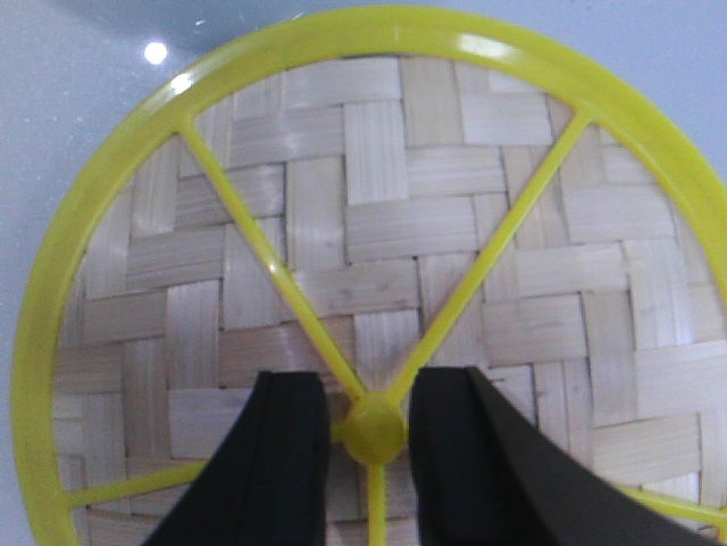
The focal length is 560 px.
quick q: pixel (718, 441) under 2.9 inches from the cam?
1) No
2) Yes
1
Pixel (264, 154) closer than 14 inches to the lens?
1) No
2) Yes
2
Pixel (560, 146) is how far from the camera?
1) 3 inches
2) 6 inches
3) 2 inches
2
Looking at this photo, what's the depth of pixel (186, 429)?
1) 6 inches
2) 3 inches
1
